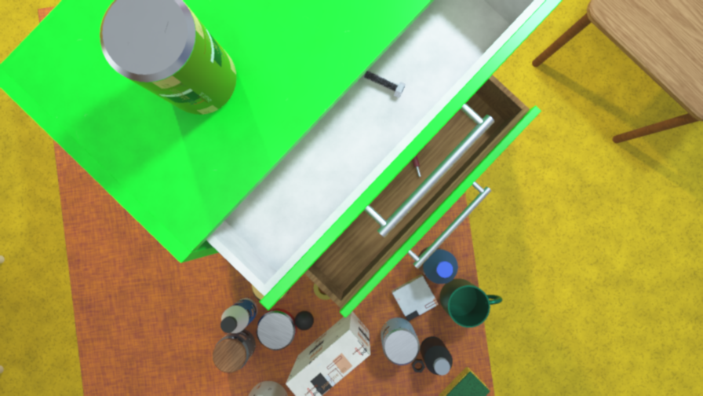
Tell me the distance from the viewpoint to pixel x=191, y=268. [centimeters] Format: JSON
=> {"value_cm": 113.4}
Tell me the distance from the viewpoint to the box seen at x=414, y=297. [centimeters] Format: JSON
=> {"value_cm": 109.4}
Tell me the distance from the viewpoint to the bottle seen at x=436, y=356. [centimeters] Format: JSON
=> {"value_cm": 100.8}
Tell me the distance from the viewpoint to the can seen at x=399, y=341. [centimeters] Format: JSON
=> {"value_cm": 101.1}
